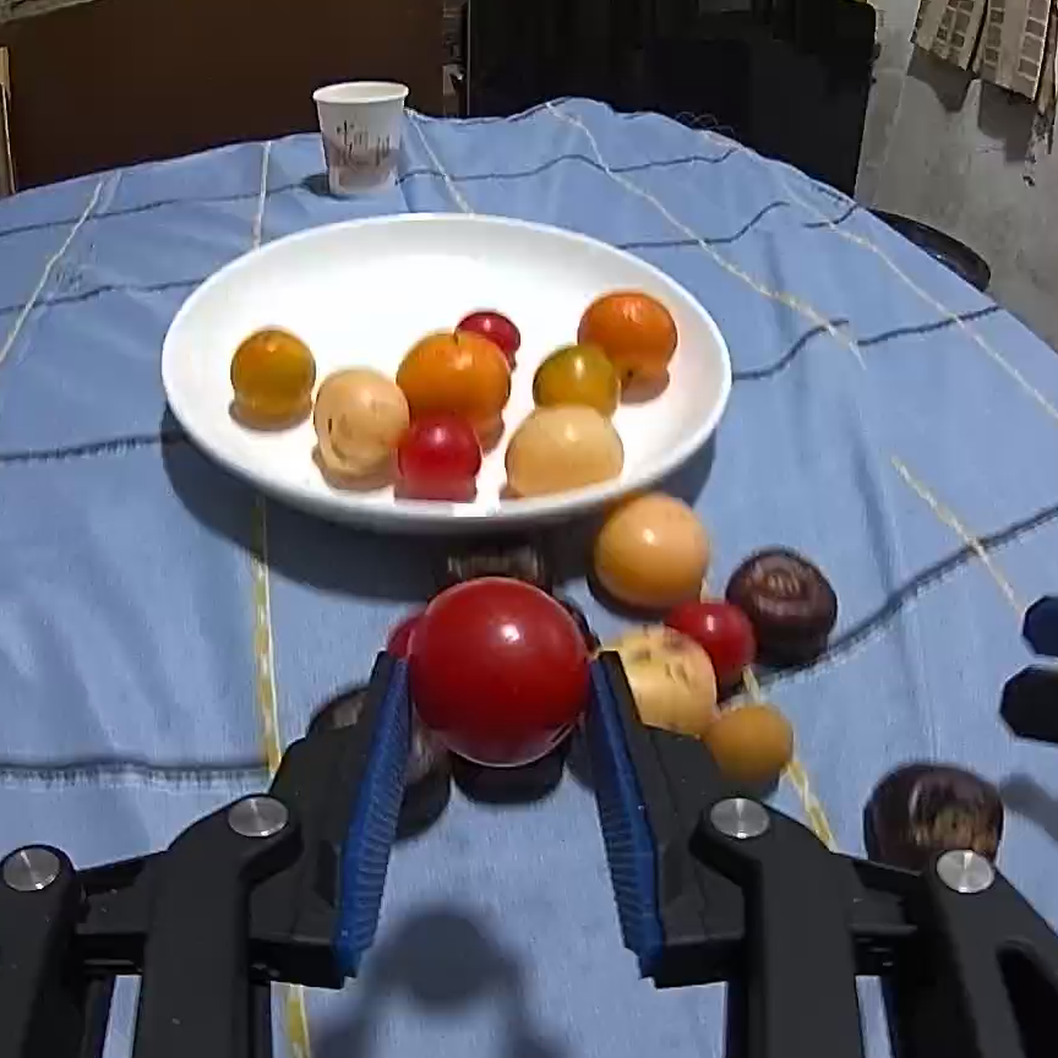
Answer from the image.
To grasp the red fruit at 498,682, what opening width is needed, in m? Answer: 0.028 metres
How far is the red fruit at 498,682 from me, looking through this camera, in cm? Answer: 10.8 centimetres
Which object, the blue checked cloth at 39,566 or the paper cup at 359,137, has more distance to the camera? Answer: The paper cup
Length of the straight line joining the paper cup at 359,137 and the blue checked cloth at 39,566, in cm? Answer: 39.6 centimetres
